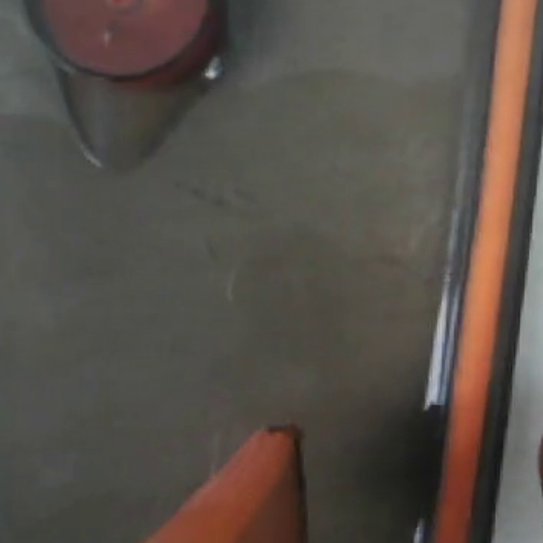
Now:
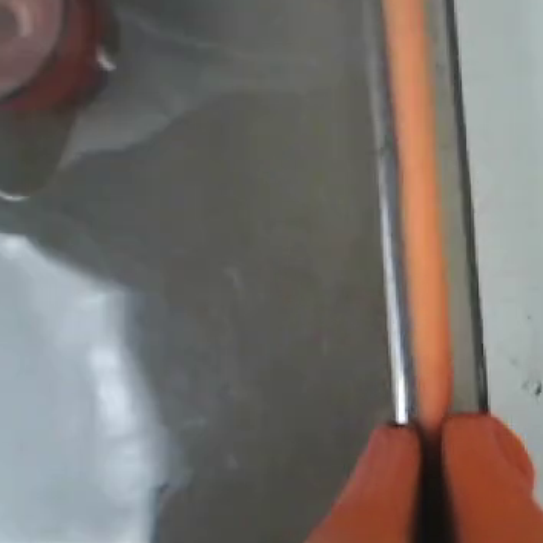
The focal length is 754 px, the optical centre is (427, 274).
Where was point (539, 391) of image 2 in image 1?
out of view
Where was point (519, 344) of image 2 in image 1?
out of view
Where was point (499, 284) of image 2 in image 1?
out of view
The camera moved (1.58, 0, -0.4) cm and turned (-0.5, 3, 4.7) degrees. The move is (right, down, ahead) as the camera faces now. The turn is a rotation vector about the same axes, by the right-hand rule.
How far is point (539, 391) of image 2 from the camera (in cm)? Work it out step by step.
In image 1: out of view, so can't triangulate
Depth by eye ≈ 15.8 cm
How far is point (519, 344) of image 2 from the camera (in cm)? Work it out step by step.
In image 1: out of view, so can't triangulate
Depth by eye ≈ 15.7 cm
